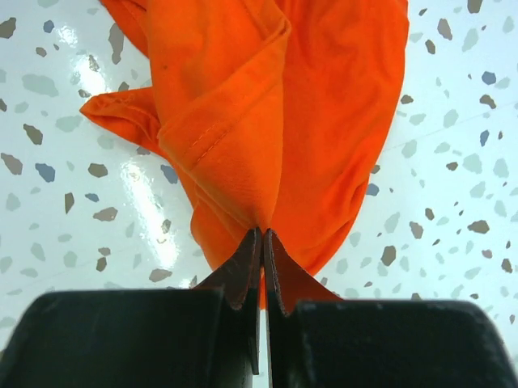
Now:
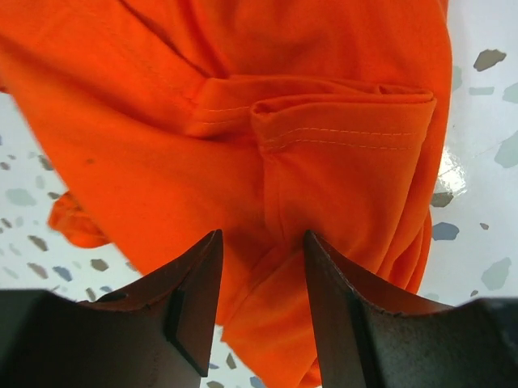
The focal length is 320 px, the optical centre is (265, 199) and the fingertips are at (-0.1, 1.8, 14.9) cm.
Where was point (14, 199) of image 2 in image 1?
[31, 85]
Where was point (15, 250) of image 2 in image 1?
out of view
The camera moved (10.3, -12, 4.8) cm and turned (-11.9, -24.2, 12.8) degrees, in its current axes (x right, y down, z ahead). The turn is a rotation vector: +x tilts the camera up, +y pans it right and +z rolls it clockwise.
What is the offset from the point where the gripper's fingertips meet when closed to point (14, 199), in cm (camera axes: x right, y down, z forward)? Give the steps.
In image 1: (31, 85)
Lens distortion: small
With the camera's turn undone = (31, 85) rotated by (11.9, 24.2, -12.8) degrees = (165, 71)
Parallax in x = 165 - 14 = 151 px
Pixels from centre = 165 - 265 = -100 px
Depth = (focal length * move right - pixels from centre * move ahead) / parallax = (320 * 10.3 - (-100) * 4.8) / 151 = (3296 - (-480)) / 151 = 3776 / 151 = 25.0 cm
Right of the camera ~ -19.9 cm
Down from the camera ~ 0.0 cm
Offset = (right, down, depth) - fingertips = (-19.9, 0.0, 25.0) - (-0.1, 1.8, 14.9) = (-19.8, -1.8, 10.1) cm
Between the fingers? no
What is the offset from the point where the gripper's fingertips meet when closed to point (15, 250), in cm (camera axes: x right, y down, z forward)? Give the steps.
In image 1: out of view, so can't triangulate
Depth ~ 27.3 cm
Right of the camera ~ -21.7 cm
Down from the camera ~ 4.5 cm
Offset = (right, down, depth) - fingertips = (-21.7, 4.5, 27.3) - (-0.1, 1.8, 14.9) = (-21.6, 2.7, 12.4) cm
Between the fingers? no
